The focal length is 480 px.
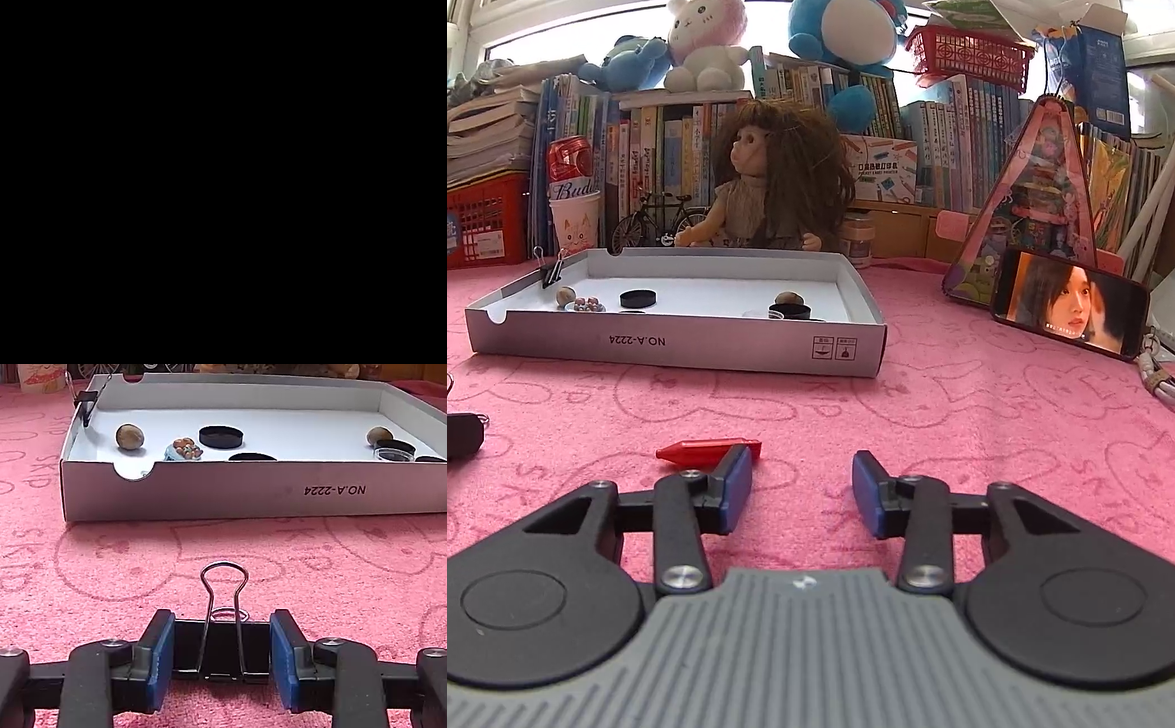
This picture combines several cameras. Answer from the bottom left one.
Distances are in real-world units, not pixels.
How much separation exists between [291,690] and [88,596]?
0.384ft

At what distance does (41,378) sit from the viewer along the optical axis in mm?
478

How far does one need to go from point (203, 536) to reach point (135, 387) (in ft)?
0.80

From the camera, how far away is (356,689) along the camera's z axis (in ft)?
0.28

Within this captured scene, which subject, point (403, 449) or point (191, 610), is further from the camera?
point (403, 449)

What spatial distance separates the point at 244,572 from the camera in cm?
21.7

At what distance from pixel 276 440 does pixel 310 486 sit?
13.0cm

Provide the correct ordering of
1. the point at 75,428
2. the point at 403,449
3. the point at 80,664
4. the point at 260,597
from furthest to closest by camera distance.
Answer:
the point at 403,449 → the point at 75,428 → the point at 260,597 → the point at 80,664

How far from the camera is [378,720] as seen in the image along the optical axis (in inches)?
2.84

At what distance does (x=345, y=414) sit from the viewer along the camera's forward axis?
45.4cm

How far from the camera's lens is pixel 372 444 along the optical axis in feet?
1.24

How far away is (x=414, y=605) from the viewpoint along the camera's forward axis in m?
0.20

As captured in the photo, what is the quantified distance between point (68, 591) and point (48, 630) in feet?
0.08

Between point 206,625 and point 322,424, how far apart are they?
0.32m

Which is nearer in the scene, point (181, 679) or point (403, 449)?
point (181, 679)

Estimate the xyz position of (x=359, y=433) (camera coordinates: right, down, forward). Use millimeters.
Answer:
(122, -98, 405)

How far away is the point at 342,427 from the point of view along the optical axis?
1.380 feet

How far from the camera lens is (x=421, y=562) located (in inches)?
9.26

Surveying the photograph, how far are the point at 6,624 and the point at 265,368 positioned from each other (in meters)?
0.42

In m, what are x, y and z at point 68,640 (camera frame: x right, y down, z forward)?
(-0.059, 0.037, 0.172)

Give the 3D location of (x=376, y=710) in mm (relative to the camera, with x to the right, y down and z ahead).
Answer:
(26, 28, 75)

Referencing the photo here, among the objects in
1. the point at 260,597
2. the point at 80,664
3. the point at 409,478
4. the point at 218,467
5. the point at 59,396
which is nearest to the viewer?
the point at 80,664

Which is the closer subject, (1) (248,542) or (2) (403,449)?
(1) (248,542)
